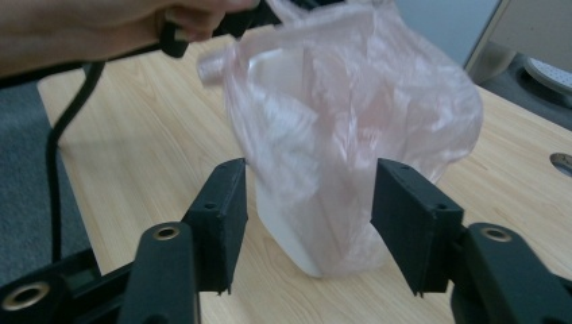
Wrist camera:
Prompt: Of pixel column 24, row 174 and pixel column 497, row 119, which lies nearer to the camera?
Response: Pixel column 497, row 119.

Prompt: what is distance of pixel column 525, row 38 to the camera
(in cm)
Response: Approximately 128.5 cm.

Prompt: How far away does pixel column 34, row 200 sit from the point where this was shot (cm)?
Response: Approximately 107.1 cm.

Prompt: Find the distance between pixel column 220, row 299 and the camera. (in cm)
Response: Approximately 23.8 cm.

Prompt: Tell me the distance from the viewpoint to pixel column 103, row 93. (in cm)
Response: Approximately 41.8 cm.

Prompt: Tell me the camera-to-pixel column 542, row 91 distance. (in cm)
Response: Approximately 173.1 cm.

